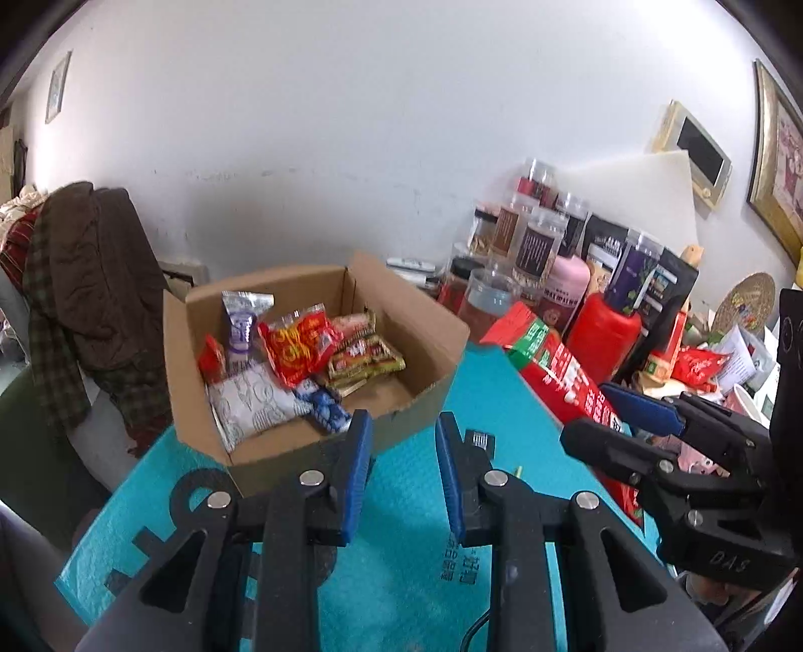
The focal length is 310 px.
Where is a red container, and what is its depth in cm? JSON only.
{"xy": [603, 336], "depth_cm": 36.6}
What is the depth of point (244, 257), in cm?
70.5
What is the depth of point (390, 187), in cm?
55.5
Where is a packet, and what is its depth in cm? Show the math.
Location: (299, 342)
Edge pixels: (269, 360), (331, 322)
Apparent size = √((331 - 269)² + (360 - 322)²) = 73 px
Real size ≈ 8.0 cm
Distance from the camera = focal length · real size / apparent size = 310 · 8.0 / 73 = 34.0 cm
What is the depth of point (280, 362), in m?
0.305
